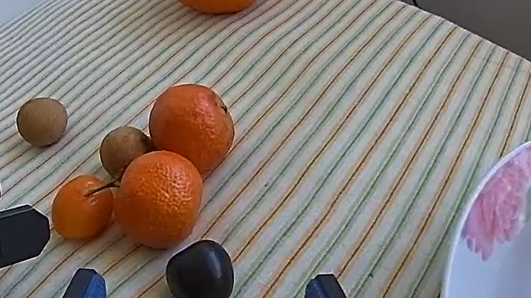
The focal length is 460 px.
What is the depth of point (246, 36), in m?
0.262
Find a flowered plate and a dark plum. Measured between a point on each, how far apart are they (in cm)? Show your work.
Flowered plate: pixel (518, 262), depth ≈ 13.1 cm
Dark plum: pixel (200, 275), depth ≈ 15.2 cm
Gap across the image ≈ 11.3 cm
Depth gap = 15.2 − 13.1 = 2.1 cm
Straight-line distance = √(gap across the image² + depth gap²) = √(11.3² + 2.1²) = 11.5 cm
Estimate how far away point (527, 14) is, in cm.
34.3
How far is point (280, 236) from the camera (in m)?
0.174
